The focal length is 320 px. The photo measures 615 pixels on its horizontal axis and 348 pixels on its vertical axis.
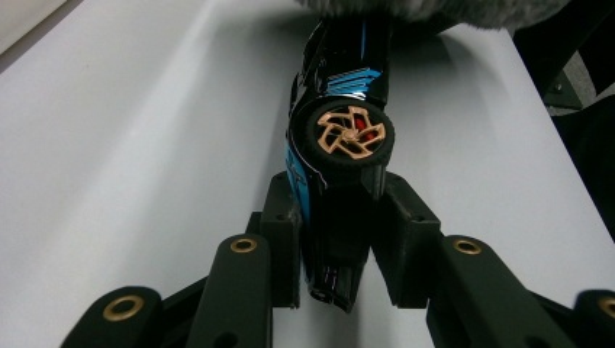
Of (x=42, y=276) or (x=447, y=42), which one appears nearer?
(x=42, y=276)

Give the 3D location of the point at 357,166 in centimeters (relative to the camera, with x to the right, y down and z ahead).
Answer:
(1.2, -0.2, 7.7)

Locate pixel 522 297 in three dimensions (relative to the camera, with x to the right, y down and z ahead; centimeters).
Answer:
(3.6, 2.1, 5.3)

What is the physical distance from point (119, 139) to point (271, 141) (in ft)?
0.25

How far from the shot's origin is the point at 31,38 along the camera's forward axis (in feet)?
0.63

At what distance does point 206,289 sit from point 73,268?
97 mm

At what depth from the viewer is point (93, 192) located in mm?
138

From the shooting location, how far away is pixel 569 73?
1185mm

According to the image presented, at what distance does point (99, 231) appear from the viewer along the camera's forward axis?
128mm

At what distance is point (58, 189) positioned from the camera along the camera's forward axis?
0.453ft

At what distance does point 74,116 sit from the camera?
0.532 ft

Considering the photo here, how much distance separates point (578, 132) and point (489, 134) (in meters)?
0.19

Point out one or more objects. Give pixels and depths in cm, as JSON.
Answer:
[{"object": "black toy car", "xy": [341, 144], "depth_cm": 8.1}]

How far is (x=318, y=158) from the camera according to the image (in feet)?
0.26

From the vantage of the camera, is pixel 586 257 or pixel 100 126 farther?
pixel 100 126

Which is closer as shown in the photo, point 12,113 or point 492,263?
point 492,263

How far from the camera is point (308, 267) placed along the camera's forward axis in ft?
0.29
